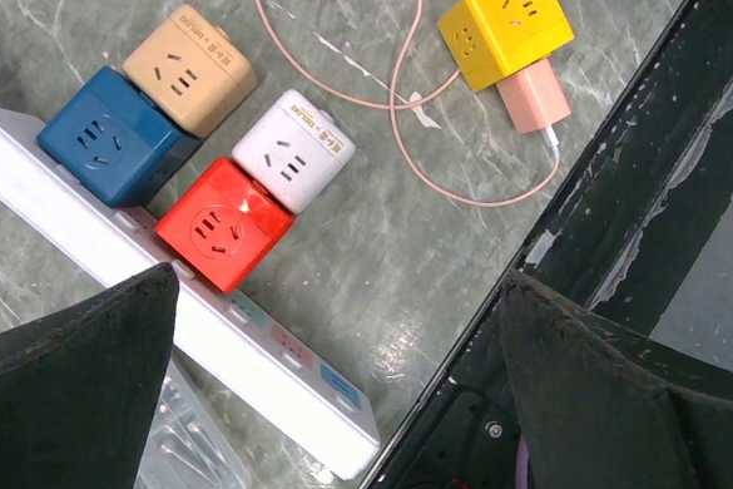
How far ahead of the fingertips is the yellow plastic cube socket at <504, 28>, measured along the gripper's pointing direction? About 23.1 cm
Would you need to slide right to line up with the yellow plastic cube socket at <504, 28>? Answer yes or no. Yes
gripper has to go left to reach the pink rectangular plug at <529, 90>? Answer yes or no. No
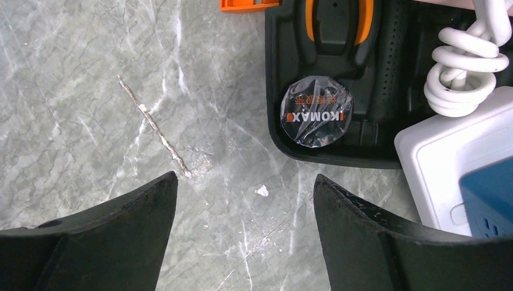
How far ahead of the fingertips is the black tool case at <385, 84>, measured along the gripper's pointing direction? About 7.7 cm
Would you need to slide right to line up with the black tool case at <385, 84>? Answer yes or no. Yes
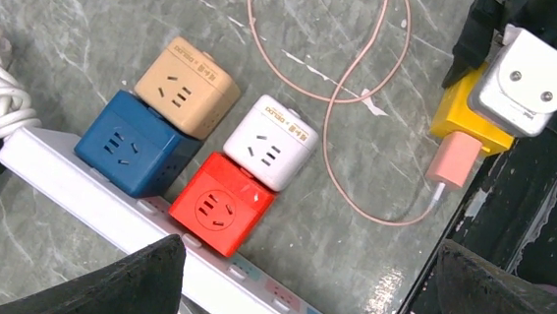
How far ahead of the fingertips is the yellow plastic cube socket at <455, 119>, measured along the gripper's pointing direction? About 18.8 cm
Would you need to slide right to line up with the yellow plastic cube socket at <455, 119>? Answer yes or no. Yes
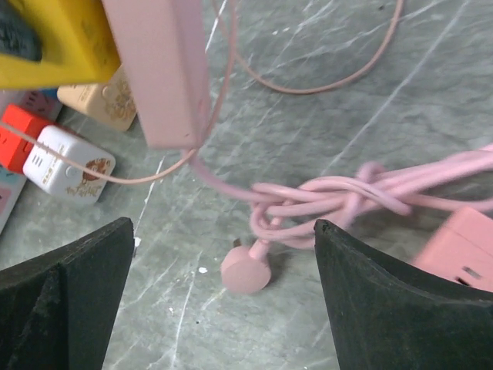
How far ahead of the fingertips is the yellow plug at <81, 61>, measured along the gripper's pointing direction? About 3.3 cm
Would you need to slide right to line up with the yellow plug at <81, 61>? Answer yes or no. No
